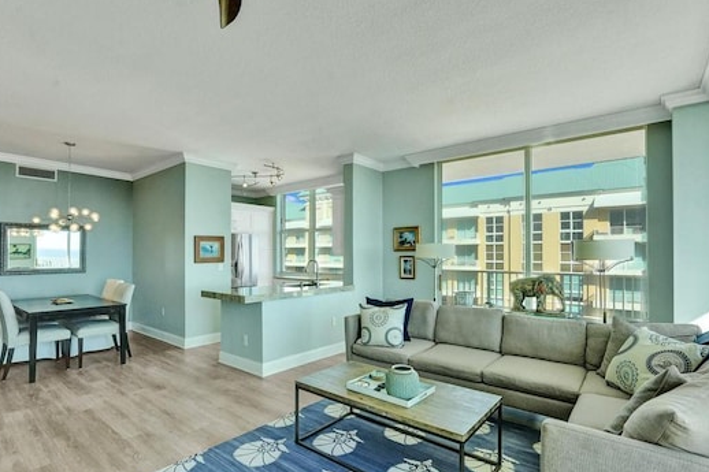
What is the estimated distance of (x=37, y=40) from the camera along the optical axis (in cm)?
234

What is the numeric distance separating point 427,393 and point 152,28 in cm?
283

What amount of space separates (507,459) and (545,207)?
10.6ft

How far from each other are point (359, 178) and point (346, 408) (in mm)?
3326

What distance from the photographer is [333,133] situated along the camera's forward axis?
4449mm

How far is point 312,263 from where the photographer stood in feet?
17.8

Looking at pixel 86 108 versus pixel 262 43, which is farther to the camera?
pixel 86 108

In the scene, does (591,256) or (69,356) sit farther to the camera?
(69,356)

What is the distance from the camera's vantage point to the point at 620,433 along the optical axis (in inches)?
60.5

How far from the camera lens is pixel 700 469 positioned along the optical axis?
1.22 meters

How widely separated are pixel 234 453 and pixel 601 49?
12.2ft

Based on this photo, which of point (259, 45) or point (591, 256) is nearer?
point (259, 45)

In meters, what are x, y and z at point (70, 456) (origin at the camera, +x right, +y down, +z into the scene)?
(-1.88, 1.46, 2.31)

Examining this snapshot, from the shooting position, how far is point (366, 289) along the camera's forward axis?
5.62m

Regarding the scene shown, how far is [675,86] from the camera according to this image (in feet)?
11.4

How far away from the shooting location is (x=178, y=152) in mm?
5131

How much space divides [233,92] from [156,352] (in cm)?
366

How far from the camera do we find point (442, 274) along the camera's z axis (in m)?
5.55

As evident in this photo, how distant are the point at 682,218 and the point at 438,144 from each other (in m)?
2.55

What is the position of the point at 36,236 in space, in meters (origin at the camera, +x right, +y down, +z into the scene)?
(-4.72, 0.00, 5.28)

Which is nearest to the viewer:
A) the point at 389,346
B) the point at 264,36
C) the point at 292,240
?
the point at 264,36

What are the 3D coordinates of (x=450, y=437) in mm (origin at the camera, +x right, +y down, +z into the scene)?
(479, 1016, 1893)

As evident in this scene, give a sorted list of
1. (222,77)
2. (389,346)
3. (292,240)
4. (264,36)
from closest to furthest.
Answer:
1. (264,36)
2. (222,77)
3. (389,346)
4. (292,240)
